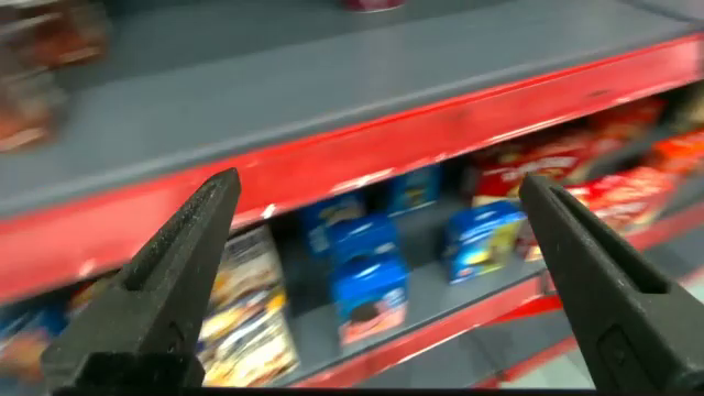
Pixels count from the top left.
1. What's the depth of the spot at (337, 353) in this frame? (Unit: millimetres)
557 mm
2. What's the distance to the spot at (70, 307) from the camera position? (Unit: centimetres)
52.3 cm
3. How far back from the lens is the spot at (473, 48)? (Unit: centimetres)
29.1 cm
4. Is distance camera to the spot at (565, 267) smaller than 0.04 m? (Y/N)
N
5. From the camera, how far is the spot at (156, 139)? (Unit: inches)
9.1 in
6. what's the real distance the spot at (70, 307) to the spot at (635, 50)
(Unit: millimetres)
724 mm
